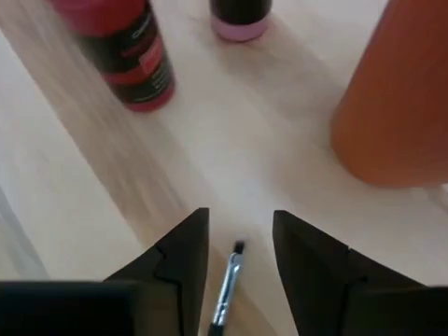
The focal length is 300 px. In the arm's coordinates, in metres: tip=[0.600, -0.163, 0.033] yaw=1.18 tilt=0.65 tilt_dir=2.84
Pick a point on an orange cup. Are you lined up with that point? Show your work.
Orange cup: at (433, 89)
Spot straight below the gripper: (241, 230)
Gap right in the picture ≈ 0.044 m
Gap up in the picture ≈ 0.025 m
Picture right, in the arm's axes = (cos(yaw), sin(yaw)) = (cos(1.18), sin(1.18)) = (0.381, 0.925)
Picture up, in the arm's axes = (-sin(yaw), cos(yaw)) = (-0.925, 0.381)
Move = gap right * picture right + gap up * picture up = 0.044 * (0.381, 0.925) + 0.025 * (-0.925, 0.381) = (-0.006, 0.050) m
New position = tip + move = (0.600, -0.163) + (-0.006, 0.050) = (0.594, -0.113) m
Length of the move = sqrt((-0.006)^2 + 0.050^2) = 0.050 m
Lined up (within 0.02 m)? 0.050 >= 0.02, so no
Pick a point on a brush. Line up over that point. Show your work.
Brush: at (228, 287)
Spot straight below the gripper: (241, 230)
Gap right in the picture ≈ -0.007 m
Gap up in the picture ≈ -0.026 m
Picture right, in the arm's axes = (cos(yaw), sin(yaw)) = (cos(1.18), sin(1.18)) = (0.381, 0.925)
Picture up, in the arm's axes = (-sin(yaw), cos(yaw)) = (-0.925, 0.381)
Move = gap right * picture right + gap up * picture up = -0.007 * (0.381, 0.925) + (-0.026) * (-0.925, 0.381) = (0.021, -0.016) m
New position = tip + move = (0.600, -0.163) + (0.021, -0.016) = (0.621, -0.179) m
Length of the move = sqrt(0.021^2 + (-0.016)^2) = 0.026 m
Lined up before moving (within 0.02 m)? 0.026 >= 0.02, so no
